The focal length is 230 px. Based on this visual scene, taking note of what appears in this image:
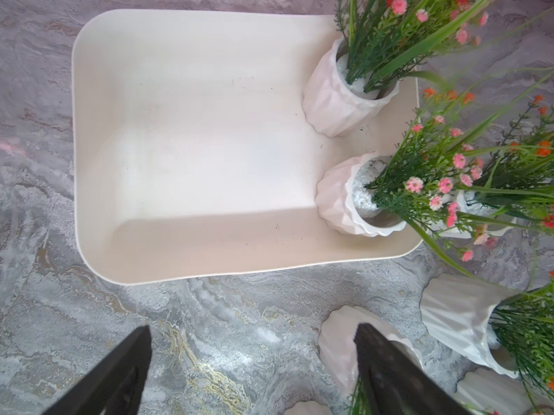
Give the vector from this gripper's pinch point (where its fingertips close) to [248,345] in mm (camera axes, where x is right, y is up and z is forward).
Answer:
(-29, -117, 203)

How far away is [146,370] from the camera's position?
0.09 m

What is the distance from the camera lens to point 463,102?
20.5 cm

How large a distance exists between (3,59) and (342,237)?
47.5cm

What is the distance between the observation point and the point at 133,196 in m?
0.27

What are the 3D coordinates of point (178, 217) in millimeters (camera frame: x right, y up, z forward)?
(-125, -12, 284)

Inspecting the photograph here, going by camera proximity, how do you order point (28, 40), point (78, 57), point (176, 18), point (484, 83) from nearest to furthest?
point (78, 57) → point (176, 18) → point (28, 40) → point (484, 83)

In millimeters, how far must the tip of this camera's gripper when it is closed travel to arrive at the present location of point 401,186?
181

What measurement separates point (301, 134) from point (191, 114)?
0.15 meters

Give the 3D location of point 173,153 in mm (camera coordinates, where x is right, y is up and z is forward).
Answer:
(-133, 66, 286)

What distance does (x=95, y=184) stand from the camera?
22.4 cm

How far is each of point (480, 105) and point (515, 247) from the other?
211 mm

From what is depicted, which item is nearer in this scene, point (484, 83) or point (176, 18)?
point (176, 18)

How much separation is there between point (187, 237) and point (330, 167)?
8.30 inches

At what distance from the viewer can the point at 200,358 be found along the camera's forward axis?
0.934 ft

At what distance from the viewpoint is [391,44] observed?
0.712 ft

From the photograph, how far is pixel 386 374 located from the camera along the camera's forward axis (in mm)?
79

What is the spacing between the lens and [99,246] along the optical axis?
8.68 inches

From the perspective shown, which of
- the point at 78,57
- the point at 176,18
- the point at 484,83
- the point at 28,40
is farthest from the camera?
the point at 484,83

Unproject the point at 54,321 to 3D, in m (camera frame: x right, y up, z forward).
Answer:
(-0.262, -0.126, 0.250)

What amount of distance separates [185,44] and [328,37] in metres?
0.17

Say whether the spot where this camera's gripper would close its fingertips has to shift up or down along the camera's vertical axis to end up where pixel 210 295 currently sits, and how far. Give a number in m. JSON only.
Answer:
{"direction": "down", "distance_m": 0.055}

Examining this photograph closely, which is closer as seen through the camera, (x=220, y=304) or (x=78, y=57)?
(x=78, y=57)

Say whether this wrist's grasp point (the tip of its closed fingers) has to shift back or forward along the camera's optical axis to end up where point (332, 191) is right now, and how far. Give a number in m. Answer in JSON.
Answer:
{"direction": "forward", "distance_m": 0.179}

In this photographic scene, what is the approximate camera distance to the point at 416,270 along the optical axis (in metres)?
0.35

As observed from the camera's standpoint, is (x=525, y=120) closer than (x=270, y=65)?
No

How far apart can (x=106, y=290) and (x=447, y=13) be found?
16.58 inches
